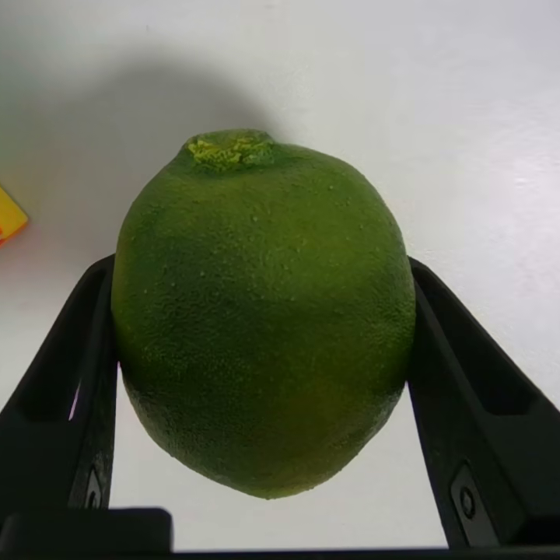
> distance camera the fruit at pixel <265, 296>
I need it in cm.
approx. 8.6 centimeters
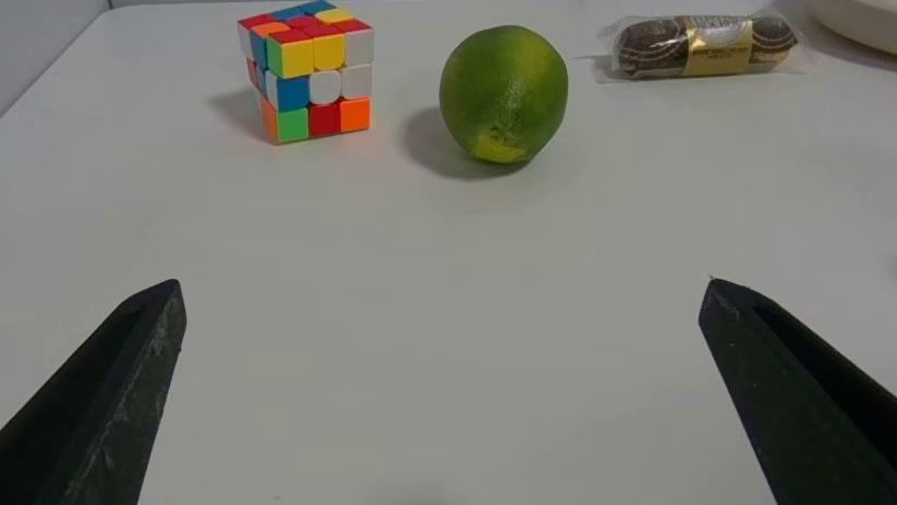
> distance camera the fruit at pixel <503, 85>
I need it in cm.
approx. 33.1 centimeters
